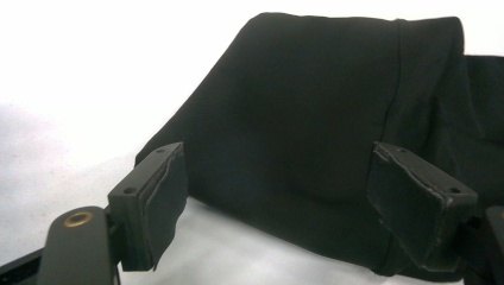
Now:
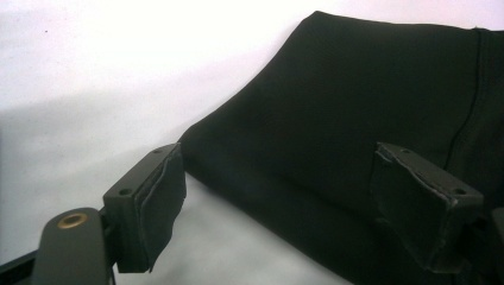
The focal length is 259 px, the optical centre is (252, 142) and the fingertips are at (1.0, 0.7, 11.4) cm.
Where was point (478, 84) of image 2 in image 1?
[401, 66]
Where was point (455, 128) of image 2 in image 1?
[387, 104]
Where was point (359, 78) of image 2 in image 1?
[304, 71]
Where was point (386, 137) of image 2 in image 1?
[334, 117]
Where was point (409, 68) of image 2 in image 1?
[345, 58]
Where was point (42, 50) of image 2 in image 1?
out of view
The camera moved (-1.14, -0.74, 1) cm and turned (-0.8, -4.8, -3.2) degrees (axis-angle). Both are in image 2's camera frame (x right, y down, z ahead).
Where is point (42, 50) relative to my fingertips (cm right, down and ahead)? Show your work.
In image 1: out of view, so can't triangulate
Depth by eye: about 14.5 cm
Right of the camera: about -11.9 cm
Down from the camera: about -5.2 cm
Offset = (right, down, depth) - fingertips = (-11.9, -5.2, 14.5) - (1.0, 0.7, 11.4) = (-12.9, -5.9, 3.1) cm
Is that point where the fingertips would close? no
